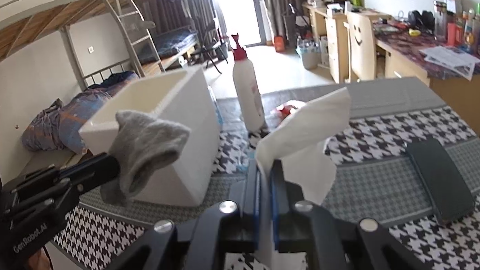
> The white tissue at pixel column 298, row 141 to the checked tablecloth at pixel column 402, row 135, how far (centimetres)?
My estimate is 32.9 cm.
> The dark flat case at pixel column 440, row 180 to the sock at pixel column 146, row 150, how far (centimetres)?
My estimate is 35.7 cm.
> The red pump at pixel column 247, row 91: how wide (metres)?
Probably around 0.041 m.
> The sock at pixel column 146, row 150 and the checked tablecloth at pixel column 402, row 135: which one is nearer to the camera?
Should be the sock.
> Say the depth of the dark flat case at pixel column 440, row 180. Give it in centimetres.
It's 21.9 cm away.
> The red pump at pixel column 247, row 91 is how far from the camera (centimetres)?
Roughly 38.8 cm.
